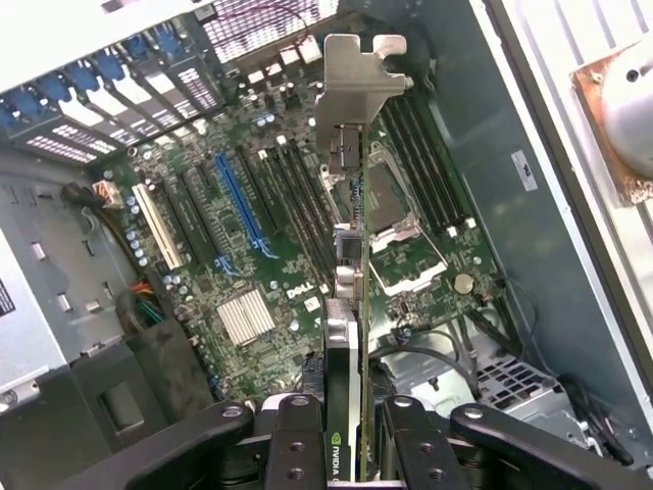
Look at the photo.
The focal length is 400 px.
Query: Work out how far the surface at <121, 207> is from the camera's viewpoint. In centimetres, please. A rough figure will do. Don't use digits.
Result: thirty-eight centimetres
Query: The silver end bracket at <352, 83> or the motherboard at <246, 246>: which one is nearer the camera?
Result: the silver end bracket
Query: Say the depth of the surface at <196, 290>. In centimetres, please. A rough figure will do. Don't use digits.
Result: thirty-nine centimetres
Query: How far is the surface at <416, 411> from where the picture was taken? In centimetres, please. A rough figure will do. Don't use digits.
Result: ten centimetres
Query: Does the surface at <261, 256> lie farther from the camera than the surface at <53, 123>? True or false?
Result: true
